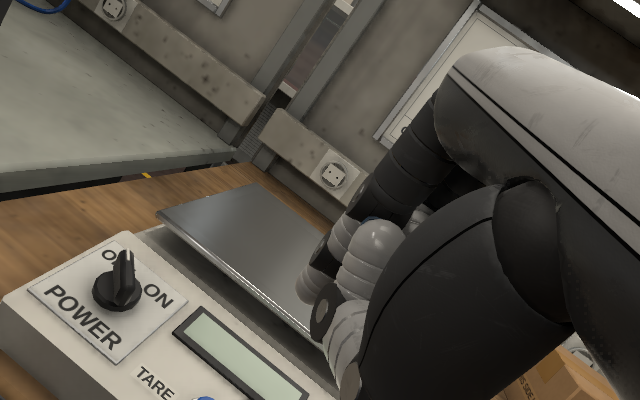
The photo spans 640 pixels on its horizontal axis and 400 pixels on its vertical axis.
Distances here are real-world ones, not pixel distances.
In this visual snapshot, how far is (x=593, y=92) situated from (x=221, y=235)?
371 mm

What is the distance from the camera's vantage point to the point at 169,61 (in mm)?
1009

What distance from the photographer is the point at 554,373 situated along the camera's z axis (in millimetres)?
731

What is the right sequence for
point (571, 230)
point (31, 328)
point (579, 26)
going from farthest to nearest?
point (579, 26)
point (31, 328)
point (571, 230)

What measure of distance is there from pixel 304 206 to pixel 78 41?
0.599 m

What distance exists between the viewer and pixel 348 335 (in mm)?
156

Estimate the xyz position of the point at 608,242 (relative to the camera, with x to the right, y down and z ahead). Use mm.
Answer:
(49, 7, 80)

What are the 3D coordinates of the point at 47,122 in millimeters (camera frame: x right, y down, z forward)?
(-354, -101, 608)

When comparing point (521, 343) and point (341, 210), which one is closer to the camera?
point (521, 343)

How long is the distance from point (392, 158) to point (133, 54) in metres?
1.062

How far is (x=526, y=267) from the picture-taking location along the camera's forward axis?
95 millimetres

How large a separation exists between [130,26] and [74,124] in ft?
1.507

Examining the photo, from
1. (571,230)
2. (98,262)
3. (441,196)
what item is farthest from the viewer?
(98,262)

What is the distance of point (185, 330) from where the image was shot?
0.351 m

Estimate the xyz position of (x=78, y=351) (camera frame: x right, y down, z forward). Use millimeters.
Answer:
(-156, 98, 302)

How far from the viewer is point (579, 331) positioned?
3.50 inches

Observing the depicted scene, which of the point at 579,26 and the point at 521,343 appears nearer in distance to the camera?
the point at 521,343

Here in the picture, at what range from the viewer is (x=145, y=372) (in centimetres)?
31.4

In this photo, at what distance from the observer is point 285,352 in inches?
15.59

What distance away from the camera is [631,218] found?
7.9 centimetres

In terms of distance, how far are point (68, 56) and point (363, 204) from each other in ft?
2.904

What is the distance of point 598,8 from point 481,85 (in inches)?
35.30
